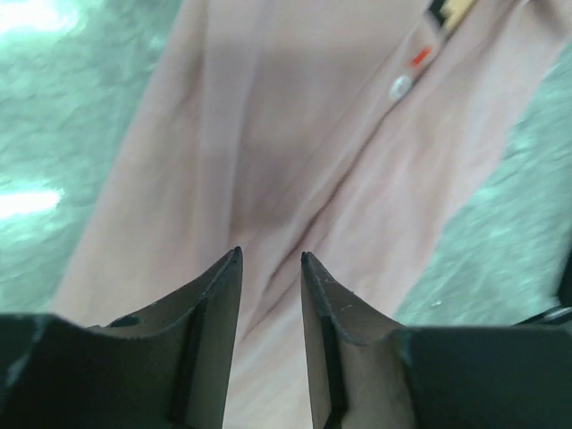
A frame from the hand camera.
From the look of it, point column 355, row 408 is 5.5 centimeters from the camera.
Seen from the camera, point column 468, row 79 lies further off than point column 206, row 111 by about 6.0 centimeters.
The distance from the camera to point column 469, row 208 is 27.8 centimeters.
Out of point column 365, row 177 and point column 20, row 169, closest to the camera is point column 20, row 169.
Seen from the camera, point column 262, row 378 lies at a depth of 25.6 centimeters.
The Euclidean distance from point column 355, row 408 to point column 365, row 177 measures 18.3 centimeters.
A string stretched from point column 20, row 169 to point column 469, row 208 would measure 29.2 centimeters.
